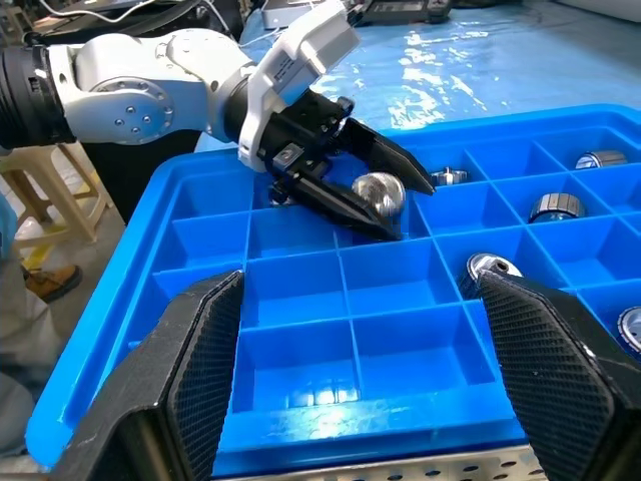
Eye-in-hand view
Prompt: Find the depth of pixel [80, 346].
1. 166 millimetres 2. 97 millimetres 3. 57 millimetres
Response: 1

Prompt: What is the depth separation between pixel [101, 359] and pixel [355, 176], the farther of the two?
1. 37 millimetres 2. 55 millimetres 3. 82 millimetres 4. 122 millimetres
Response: 4

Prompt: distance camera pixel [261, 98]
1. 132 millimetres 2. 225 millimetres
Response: 2

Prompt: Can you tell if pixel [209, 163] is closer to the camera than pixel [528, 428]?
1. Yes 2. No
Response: 2

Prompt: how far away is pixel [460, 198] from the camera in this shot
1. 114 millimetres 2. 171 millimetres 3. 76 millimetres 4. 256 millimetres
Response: 4

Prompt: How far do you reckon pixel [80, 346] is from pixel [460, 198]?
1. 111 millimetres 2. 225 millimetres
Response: 2

